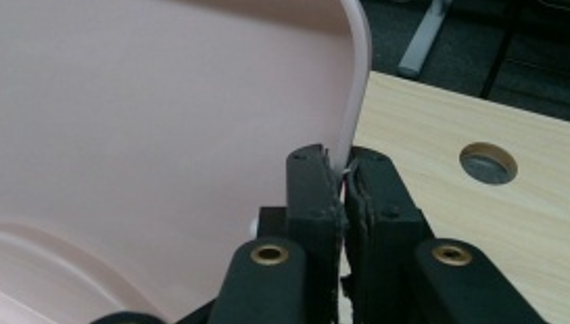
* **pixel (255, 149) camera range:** 148 millimeters.
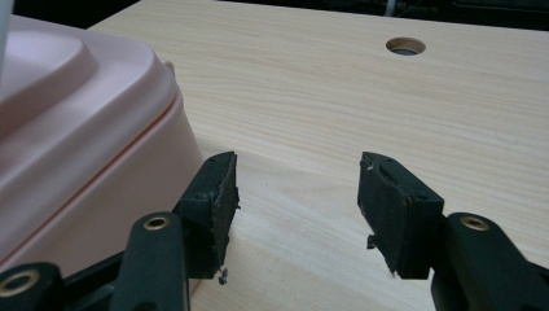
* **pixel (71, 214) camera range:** 92 millimeters.
